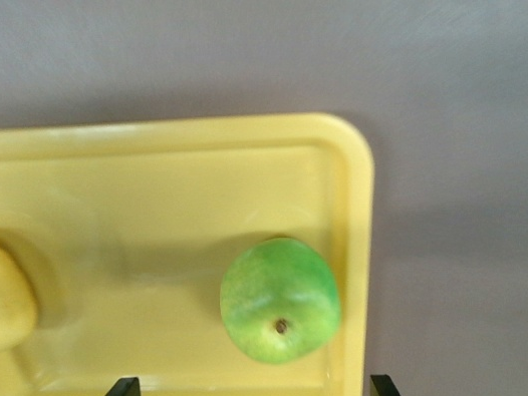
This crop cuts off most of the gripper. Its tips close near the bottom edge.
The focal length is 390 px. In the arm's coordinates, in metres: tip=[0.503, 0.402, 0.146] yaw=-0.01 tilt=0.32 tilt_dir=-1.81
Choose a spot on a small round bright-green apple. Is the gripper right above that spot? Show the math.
Small round bright-green apple: at (280, 296)
Spot straight below the gripper: (270, 292)
Gap right in the picture: about 0.006 m
Gap up in the picture: about -0.002 m
Picture right, in the arm's axes = (cos(yaw), sin(yaw)) = (cos(-0.01), sin(-0.01)) = (1.000, -0.010)
Picture up, in the arm's axes = (-sin(yaw), cos(yaw)) = (0.010, 1.000)
Move = gap right * picture right + gap up * picture up = 0.006 * (1.000, -0.010) + (-0.002) * (0.010, 1.000) = (0.006, -0.002) m
New position = tip + move = (0.503, 0.402) + (0.006, -0.002) = (0.509, 0.400) m
Length of the move = sqrt(0.006^2 + (-0.002)^2) = 0.006 m
Lined up (within 0.02 m)? 0.006 < 0.02, so yes
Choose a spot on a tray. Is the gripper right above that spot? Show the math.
Tray: at (123, 220)
Spot straight below the gripper: (270, 292)
Gap right in the picture: about -0.112 m
Gap up in the picture: about 0.021 m
Picture right, in the arm's axes = (cos(yaw), sin(yaw)) = (cos(-0.01), sin(-0.01)) = (1.000, -0.010)
Picture up, in the arm's axes = (-sin(yaw), cos(yaw)) = (0.010, 1.000)
Move = gap right * picture right + gap up * picture up = -0.112 * (1.000, -0.010) + 0.021 * (0.010, 1.000) = (-0.112, 0.022) m
New position = tip + move = (0.503, 0.402) + (-0.112, 0.022) = (0.391, 0.424) m
Length of the move = sqrt((-0.112)^2 + 0.022^2) = 0.114 m
Lined up (within 0.02 m)? 0.114 >= 0.02, so no
